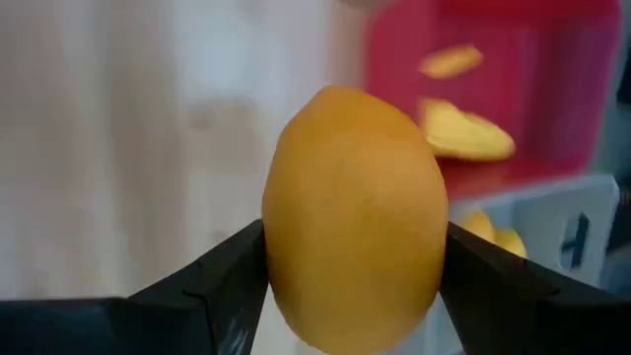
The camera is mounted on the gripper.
**Question:** Which is farther away in this picture, the spot at (x=228, y=22) or the yellow-orange lemon at pixel (x=355, y=217)?
A. the yellow-orange lemon at pixel (x=355, y=217) B. the spot at (x=228, y=22)
**Answer:** B.

**Question:** Is the spot at (x=419, y=291) farther from the camera than the spot at (x=451, y=169), or is it the other way around?
A. the spot at (x=419, y=291) B. the spot at (x=451, y=169)
**Answer:** B.

**Question:** Which sits closer to the camera, the spot at (x=542, y=25) or the spot at (x=49, y=260), in this frame?
A. the spot at (x=542, y=25) B. the spot at (x=49, y=260)
**Answer:** B.

**Question:** Along the optical axis, what's the offset from the spot at (x=496, y=324) to the spot at (x=102, y=86)?
A. 89 millimetres B. 59 millimetres
**Answer:** A.

